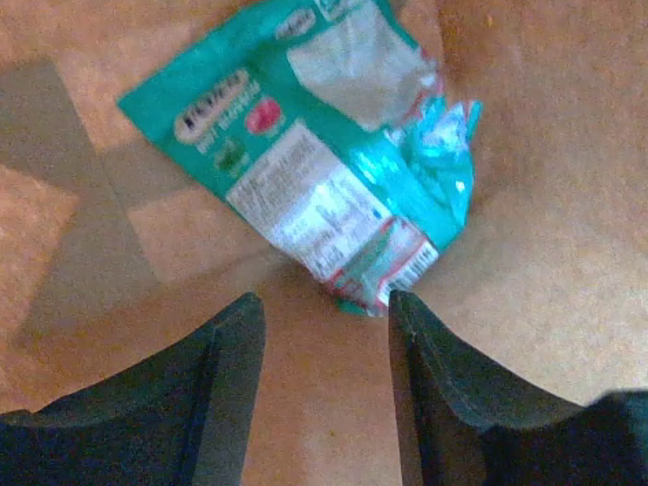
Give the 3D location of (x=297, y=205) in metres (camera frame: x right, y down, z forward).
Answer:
(-0.012, -0.017, 0.249)

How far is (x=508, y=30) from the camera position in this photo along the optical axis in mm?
241

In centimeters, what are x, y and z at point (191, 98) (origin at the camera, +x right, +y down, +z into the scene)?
(-6.2, -6.8, 25.4)

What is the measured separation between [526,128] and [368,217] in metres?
0.09

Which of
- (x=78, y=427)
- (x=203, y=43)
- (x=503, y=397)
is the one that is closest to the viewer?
(x=78, y=427)

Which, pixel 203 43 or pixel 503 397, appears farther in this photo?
pixel 203 43

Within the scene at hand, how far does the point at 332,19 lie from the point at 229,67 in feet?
0.17

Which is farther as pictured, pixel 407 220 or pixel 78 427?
pixel 407 220

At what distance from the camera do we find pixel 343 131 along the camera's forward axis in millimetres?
246

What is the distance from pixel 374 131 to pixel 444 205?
49 mm

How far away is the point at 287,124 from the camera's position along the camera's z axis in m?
0.25

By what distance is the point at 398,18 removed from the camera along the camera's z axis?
0.27 meters

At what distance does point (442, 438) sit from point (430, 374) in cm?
1.6

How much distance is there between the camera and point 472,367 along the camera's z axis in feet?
0.29

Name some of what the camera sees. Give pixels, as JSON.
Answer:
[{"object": "plain brown kraft paper bag", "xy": [593, 106]}]

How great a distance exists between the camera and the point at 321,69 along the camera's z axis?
0.828ft

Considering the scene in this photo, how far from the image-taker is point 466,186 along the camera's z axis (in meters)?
0.26

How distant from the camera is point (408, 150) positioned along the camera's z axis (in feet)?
0.82
